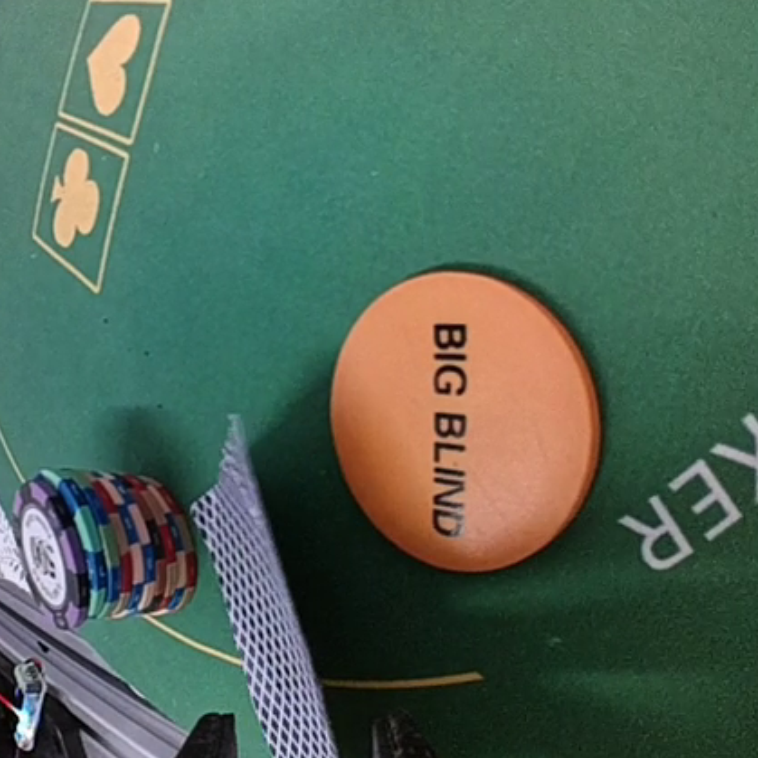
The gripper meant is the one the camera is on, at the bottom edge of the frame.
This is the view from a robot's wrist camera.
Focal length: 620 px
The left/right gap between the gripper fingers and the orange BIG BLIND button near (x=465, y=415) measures 1 in right.
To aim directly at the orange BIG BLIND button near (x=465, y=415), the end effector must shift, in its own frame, up.
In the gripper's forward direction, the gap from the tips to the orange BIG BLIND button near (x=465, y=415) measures 1 in.
